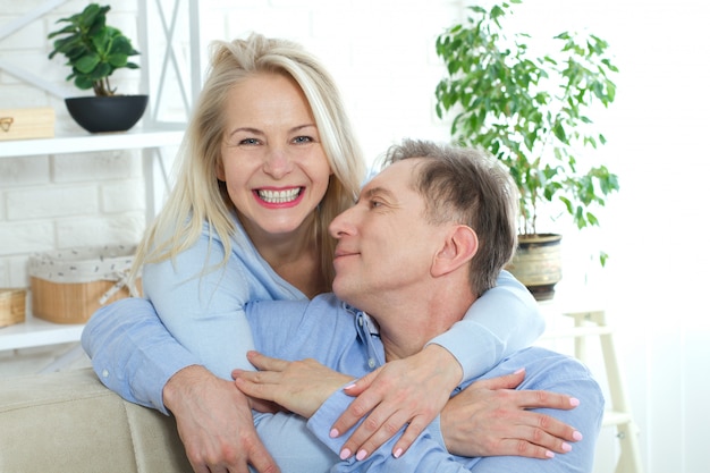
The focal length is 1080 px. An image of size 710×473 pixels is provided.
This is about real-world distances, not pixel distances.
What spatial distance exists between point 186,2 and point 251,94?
3.07 feet

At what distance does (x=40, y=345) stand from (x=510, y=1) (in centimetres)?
146

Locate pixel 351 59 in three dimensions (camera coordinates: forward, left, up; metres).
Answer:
(3.14, 0.01, 0.51)

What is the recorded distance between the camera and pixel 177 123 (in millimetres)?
2611

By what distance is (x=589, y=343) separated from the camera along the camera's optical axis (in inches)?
120

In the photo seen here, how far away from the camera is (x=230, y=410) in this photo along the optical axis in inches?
61.2

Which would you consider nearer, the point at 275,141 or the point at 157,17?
the point at 275,141

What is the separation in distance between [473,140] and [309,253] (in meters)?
1.05

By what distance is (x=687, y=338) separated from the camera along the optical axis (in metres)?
2.58

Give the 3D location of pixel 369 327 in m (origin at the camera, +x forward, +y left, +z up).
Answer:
(1.73, -0.02, -0.15)

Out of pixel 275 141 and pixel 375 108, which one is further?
pixel 375 108

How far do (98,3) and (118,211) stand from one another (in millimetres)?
552

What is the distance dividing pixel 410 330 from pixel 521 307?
0.57 feet

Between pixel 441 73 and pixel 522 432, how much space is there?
1996mm

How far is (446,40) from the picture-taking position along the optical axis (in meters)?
2.86

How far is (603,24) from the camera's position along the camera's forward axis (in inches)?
107

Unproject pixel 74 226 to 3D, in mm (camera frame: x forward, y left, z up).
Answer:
(2861, 743, 27)

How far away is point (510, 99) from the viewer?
8.73 feet

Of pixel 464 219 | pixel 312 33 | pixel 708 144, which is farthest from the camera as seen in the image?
pixel 312 33

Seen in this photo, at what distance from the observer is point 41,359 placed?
2861 mm

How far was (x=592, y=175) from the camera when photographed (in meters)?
2.58

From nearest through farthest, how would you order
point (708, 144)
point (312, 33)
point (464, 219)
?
point (464, 219), point (708, 144), point (312, 33)
